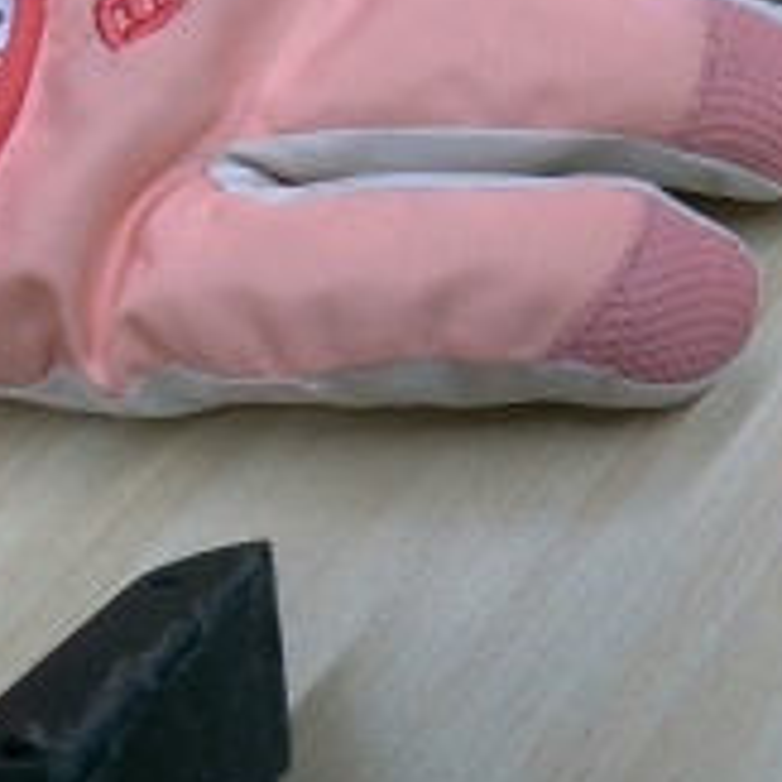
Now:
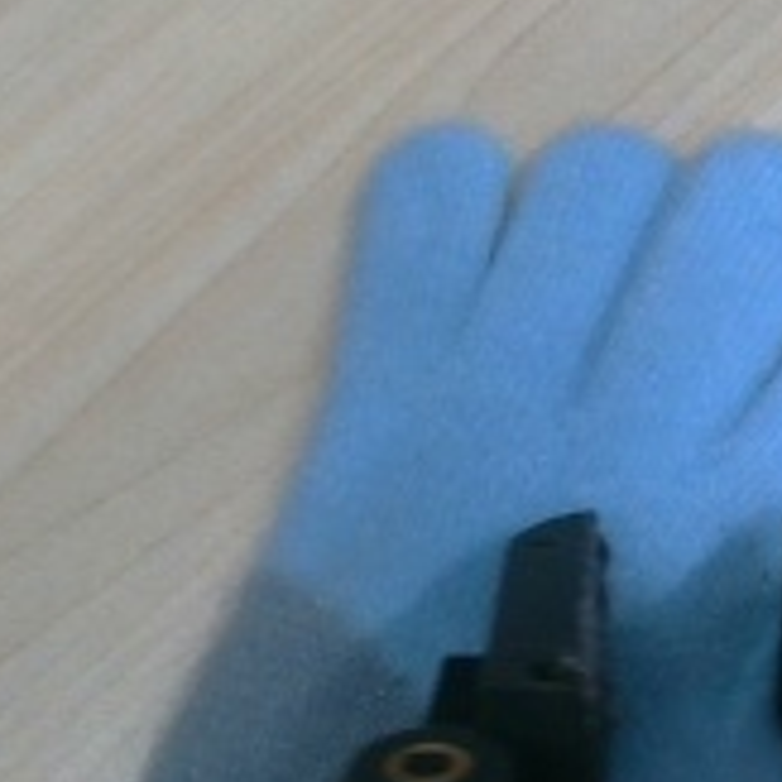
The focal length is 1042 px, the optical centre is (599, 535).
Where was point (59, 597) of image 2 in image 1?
out of view
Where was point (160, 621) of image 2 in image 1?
out of view
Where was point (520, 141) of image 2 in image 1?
out of view
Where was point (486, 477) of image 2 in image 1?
out of view
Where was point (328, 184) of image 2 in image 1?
out of view
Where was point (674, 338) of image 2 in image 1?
out of view
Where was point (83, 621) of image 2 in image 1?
out of view
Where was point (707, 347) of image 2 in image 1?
out of view
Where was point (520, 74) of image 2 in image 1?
out of view
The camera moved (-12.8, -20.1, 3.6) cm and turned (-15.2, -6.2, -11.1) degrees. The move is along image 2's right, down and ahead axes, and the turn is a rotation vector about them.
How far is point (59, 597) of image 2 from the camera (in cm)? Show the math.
Match in image 1: out of view, so can't triangulate
Estimated depth ≈ 12.0 cm
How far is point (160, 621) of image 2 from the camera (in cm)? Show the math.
Match in image 1: out of view, so can't triangulate
Estimated depth ≈ 11.9 cm
